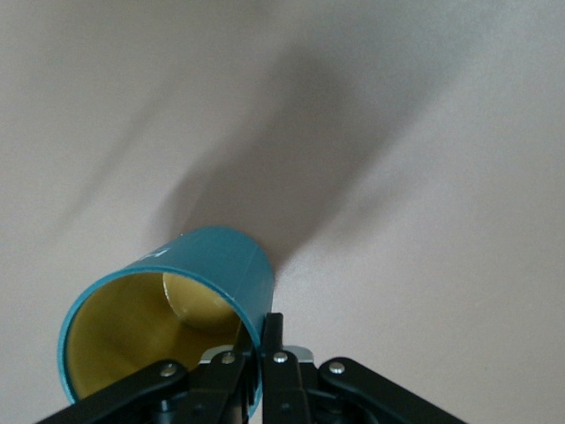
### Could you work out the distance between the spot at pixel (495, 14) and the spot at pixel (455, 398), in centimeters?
24.9

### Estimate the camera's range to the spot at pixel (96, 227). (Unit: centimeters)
22.3

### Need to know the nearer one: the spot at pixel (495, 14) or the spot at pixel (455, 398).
spot at pixel (495, 14)

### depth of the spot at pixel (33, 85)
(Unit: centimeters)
20.9

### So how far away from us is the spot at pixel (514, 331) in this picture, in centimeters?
22.9

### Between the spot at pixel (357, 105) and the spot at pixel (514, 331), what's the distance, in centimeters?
18.4

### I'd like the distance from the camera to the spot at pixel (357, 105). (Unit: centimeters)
20.7

